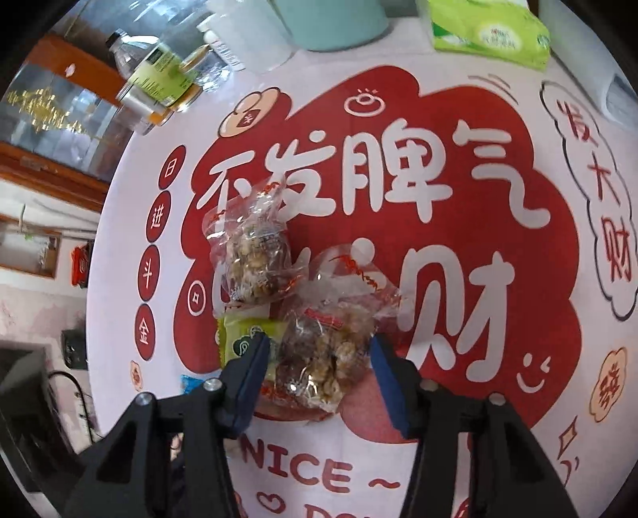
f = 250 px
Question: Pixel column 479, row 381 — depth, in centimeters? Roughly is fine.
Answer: approximately 10 cm

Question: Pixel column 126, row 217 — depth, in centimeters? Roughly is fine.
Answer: approximately 27 cm

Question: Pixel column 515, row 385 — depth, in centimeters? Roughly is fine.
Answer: approximately 9 cm

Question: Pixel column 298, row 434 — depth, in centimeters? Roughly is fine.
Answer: approximately 14 cm

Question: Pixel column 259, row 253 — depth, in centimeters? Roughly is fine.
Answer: approximately 13 cm

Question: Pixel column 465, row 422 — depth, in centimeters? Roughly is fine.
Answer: approximately 6 cm

